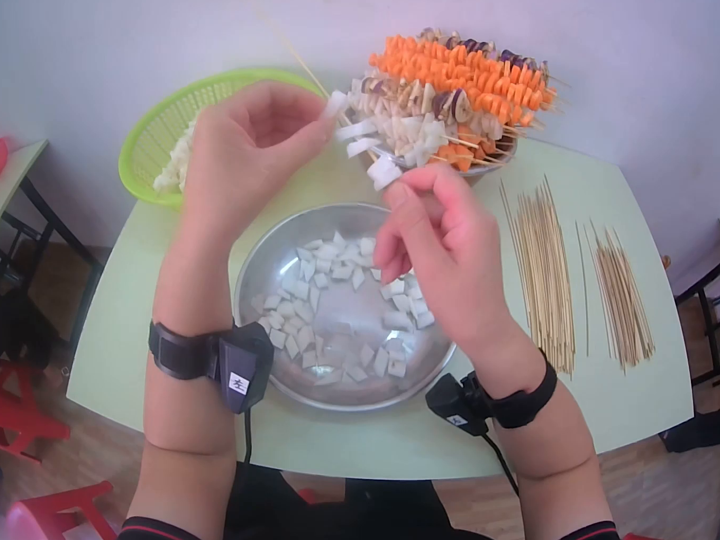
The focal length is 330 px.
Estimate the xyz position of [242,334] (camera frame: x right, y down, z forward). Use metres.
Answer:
(-0.076, 0.042, 0.200)

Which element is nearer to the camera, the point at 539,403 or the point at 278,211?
the point at 539,403

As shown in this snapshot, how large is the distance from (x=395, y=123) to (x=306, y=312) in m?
0.244

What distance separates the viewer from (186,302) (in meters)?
0.184

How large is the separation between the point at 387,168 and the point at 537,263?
333mm

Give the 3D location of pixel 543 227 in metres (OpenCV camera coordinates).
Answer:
(0.291, -0.066, 0.456)

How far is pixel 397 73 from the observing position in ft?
1.138

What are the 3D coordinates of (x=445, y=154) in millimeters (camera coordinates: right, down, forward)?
(93, -126, 332)

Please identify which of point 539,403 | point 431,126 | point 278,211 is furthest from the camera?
point 278,211

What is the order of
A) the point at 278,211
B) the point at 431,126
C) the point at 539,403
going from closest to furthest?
1. the point at 539,403
2. the point at 431,126
3. the point at 278,211

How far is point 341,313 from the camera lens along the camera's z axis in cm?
37.3

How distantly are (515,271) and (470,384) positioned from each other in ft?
0.755

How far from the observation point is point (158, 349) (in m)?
0.190

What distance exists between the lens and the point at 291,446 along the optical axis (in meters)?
0.322

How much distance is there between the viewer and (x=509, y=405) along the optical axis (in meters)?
0.220

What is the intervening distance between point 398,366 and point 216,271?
0.738 feet

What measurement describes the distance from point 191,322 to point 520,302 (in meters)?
0.388

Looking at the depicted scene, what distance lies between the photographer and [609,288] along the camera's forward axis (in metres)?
0.411

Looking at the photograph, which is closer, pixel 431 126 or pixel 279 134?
pixel 279 134

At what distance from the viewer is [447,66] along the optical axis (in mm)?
323

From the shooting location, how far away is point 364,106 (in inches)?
15.48

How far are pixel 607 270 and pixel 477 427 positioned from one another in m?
0.375
